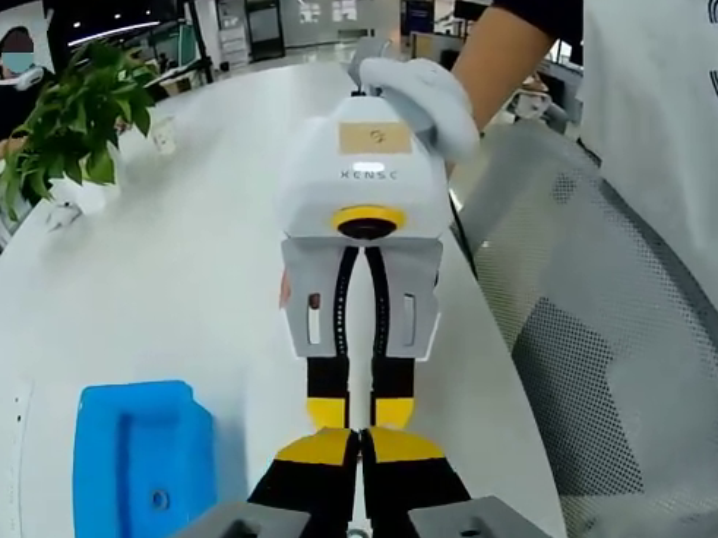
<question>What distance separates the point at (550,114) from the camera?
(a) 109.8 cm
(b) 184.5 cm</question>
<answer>b</answer>
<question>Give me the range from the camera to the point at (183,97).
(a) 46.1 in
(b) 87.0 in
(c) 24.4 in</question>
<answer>a</answer>
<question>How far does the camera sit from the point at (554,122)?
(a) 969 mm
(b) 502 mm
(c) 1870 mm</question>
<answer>c</answer>
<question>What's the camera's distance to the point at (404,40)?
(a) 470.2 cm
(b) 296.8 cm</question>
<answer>a</answer>
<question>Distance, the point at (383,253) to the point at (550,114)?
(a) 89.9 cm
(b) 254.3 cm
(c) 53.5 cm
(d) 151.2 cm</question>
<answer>b</answer>
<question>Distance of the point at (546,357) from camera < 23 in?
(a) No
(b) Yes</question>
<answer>b</answer>
